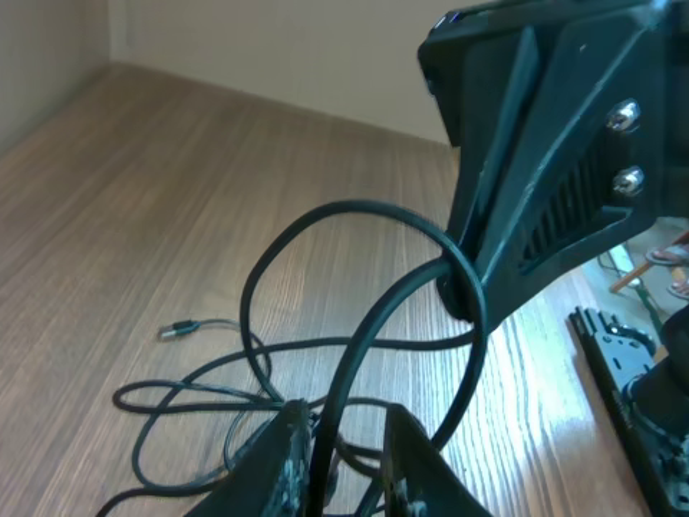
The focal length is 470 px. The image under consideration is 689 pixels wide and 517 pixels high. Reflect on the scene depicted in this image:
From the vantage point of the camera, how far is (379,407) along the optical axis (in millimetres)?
435

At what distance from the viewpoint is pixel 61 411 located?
36.3cm

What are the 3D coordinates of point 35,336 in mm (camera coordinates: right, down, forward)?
(-268, 68, 403)

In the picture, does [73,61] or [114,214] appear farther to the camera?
[73,61]

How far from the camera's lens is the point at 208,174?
63.3 centimetres

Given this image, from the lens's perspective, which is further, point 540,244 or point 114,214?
point 114,214

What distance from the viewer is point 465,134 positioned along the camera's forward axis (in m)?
0.125

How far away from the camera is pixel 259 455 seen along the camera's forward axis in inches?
2.70

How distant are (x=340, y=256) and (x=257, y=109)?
14.44 inches

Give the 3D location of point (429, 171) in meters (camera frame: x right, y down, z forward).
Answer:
(0.145, -0.148, 0.791)

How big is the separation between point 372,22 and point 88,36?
1.465 feet

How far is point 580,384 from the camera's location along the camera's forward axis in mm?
517

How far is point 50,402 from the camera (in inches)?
14.42

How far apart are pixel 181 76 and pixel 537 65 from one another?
0.824 m

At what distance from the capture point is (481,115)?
123 mm

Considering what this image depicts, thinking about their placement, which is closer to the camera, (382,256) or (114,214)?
(114,214)

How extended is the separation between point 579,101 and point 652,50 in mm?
26
